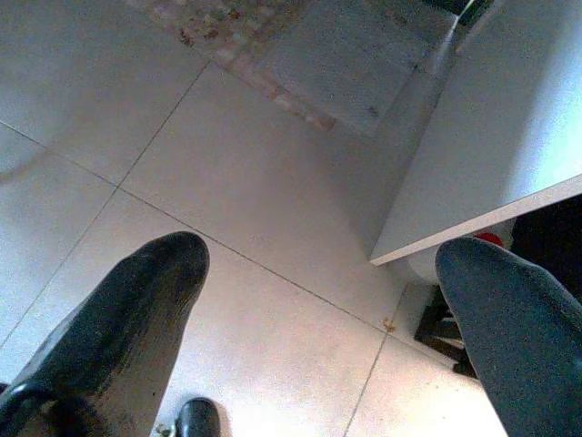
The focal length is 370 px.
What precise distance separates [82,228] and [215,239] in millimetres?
237

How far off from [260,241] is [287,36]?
1.532 feet

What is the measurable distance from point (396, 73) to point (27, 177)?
784mm

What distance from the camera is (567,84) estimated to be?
378 mm

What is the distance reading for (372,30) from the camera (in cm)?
85.3

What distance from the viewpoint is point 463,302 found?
3.58 inches

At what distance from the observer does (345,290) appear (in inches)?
27.71

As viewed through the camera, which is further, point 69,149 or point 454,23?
point 454,23

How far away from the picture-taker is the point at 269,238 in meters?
0.700

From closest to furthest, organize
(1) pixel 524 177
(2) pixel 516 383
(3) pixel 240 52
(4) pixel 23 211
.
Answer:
(2) pixel 516 383 < (1) pixel 524 177 < (4) pixel 23 211 < (3) pixel 240 52

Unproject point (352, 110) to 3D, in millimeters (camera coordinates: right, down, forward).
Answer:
(138, -232, 792)

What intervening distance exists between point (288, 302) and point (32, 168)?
1.731ft

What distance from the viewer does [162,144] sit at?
0.707 metres

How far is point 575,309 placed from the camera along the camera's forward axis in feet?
0.211

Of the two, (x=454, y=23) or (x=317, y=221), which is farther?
(x=454, y=23)

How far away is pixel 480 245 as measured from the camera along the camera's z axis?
92mm

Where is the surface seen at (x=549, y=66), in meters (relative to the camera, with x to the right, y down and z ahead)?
(0.309, -0.180, 0.428)

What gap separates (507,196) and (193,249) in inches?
15.23

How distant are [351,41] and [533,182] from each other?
61.6 cm

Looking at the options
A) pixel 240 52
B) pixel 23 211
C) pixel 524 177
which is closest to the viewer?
pixel 524 177

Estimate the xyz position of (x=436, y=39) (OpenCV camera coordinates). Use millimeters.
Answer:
(360, -432, 879)

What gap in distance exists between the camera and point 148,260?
0.245 feet

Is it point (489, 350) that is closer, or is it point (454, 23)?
point (489, 350)
